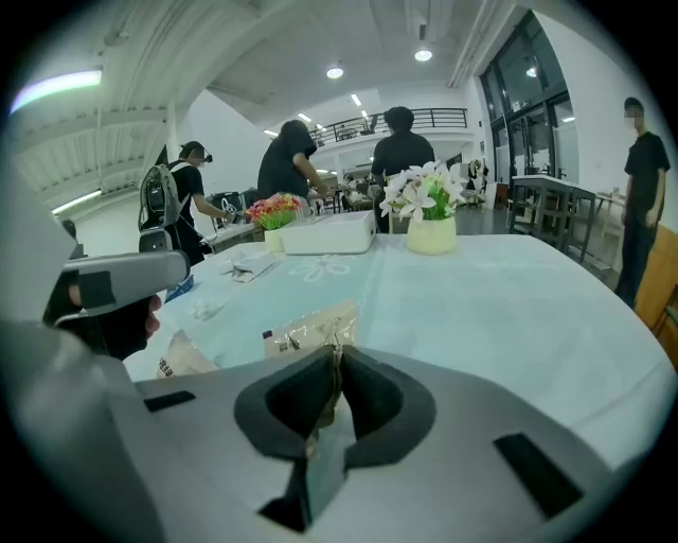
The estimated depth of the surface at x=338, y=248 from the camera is 16.0 inches.
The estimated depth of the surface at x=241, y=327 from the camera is 8.2 inches.
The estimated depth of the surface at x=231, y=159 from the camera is 97.2 inches.
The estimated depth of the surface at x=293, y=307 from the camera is 9.3 inches.
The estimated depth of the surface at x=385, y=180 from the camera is 44.4 inches.
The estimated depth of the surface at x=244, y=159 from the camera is 110.1 inches.
